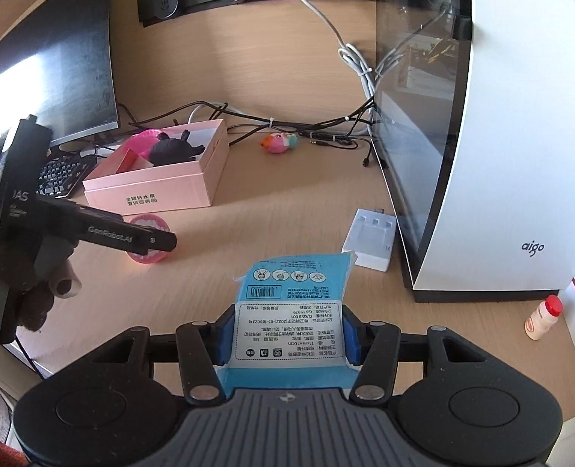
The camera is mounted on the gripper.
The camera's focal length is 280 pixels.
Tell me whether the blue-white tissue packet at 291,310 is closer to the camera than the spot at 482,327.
Yes

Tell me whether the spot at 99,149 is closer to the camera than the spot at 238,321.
No

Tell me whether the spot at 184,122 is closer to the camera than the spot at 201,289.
No

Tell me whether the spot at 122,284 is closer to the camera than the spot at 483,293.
No

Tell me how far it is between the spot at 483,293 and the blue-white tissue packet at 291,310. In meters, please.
0.216

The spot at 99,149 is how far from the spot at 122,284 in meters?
0.518

